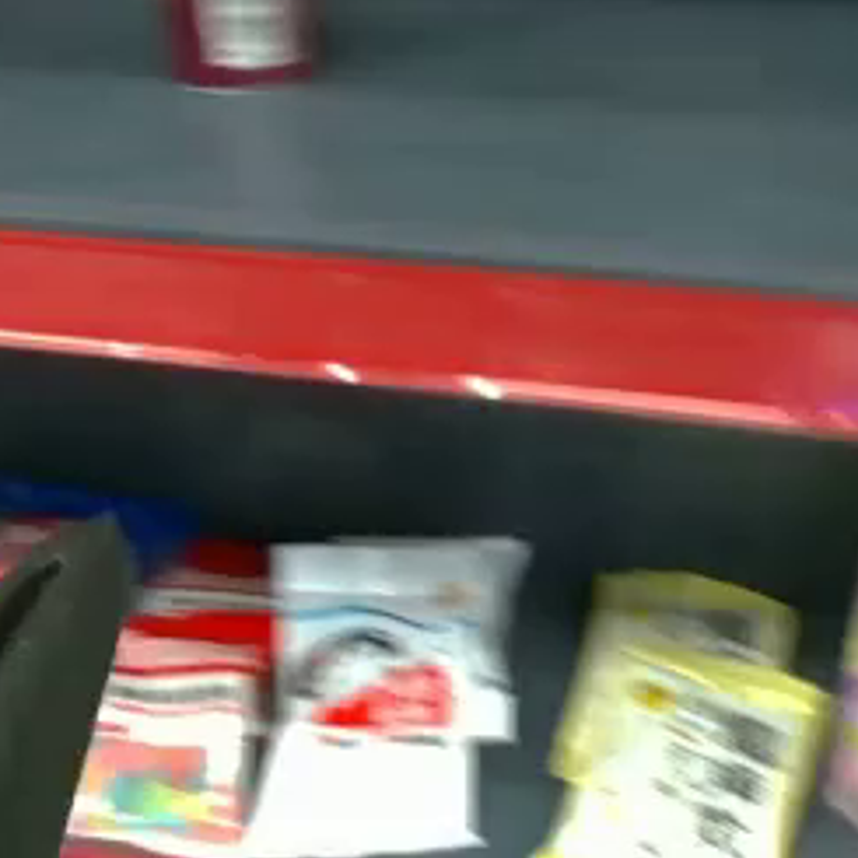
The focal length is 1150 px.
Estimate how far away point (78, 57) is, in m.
0.525
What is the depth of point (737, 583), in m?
0.838
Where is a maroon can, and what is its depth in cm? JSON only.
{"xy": [225, 54], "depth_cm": 46.9}
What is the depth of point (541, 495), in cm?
82.4
